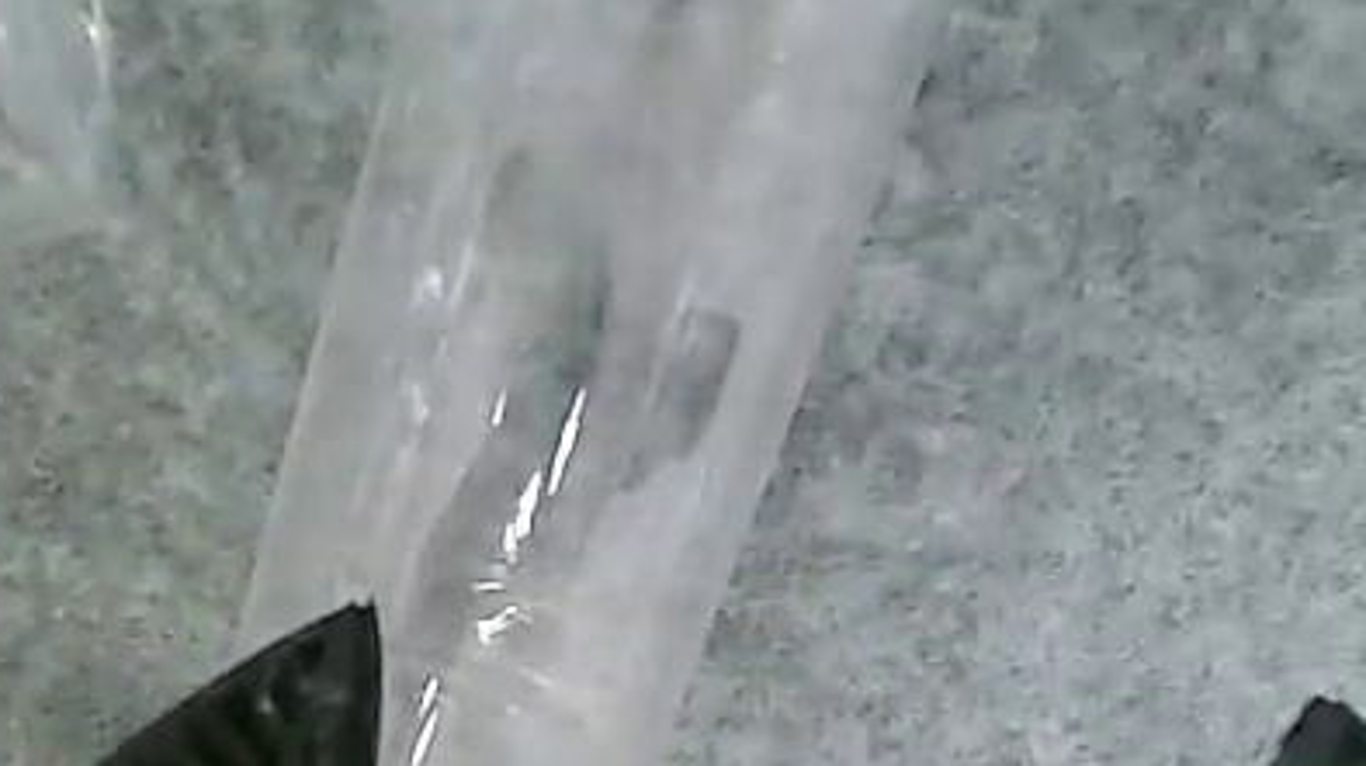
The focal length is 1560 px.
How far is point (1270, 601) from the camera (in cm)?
18.3
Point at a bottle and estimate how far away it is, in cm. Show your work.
Pixel: (670, 5)
Edges: (379, 120), (846, 276)
Apparent size = √((846 - 379)² + (276 - 120)²) = 492 px
Real size ≈ 5.1 cm
Distance from the camera = focal length · real size / apparent size = 1560 · 5.1 / 492 = 16.2 cm
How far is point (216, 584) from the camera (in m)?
0.167
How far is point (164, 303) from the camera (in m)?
0.156
